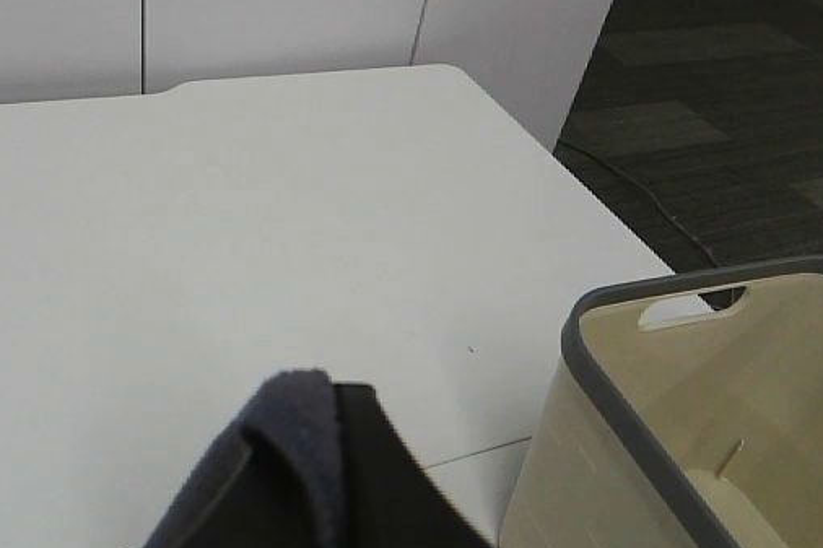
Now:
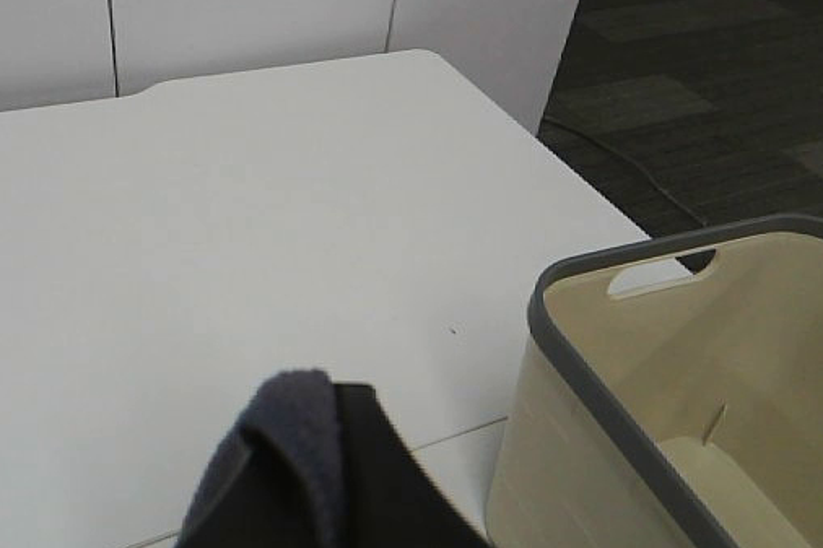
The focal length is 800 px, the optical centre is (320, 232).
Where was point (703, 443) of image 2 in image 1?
[716, 477]
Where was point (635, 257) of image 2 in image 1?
[667, 290]
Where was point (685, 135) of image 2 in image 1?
[695, 164]
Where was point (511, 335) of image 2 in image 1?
[534, 357]
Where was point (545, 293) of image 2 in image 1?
[581, 319]
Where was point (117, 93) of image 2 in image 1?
[143, 90]
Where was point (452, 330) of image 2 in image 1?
[470, 349]
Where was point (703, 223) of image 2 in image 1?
[711, 254]
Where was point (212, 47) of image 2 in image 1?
[239, 50]
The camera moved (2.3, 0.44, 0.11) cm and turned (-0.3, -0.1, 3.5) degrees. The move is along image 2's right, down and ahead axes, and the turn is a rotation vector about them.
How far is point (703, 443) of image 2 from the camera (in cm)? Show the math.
In image 1: (716, 477)
Lens distortion: small
Corrected for the turn = (716, 477) rotated by (0.3, 0.1, -3.5) degrees = (731, 448)
Disparity in x = 731 - 703 = 28 px
Pixels from centre = 731 - 320 = 411 px
Depth = (focal length * move right - pixels from centre * move ahead) / disparity = (800 * 2.3 - 411 * 0.11) / 28 = (1840 - 45.21) / 28 = 1794.79 / 28 = 64.1 cm
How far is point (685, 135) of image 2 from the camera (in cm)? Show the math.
In image 1: (695, 164)
Lens distortion: small
Corrected for the turn = (695, 164) rotated by (0.3, 0.1, -3.5) degrees = (692, 137)
Disparity in x = 692 - 685 = 7 px, too small to triangulate
Estimated depth: about 240.7 cm
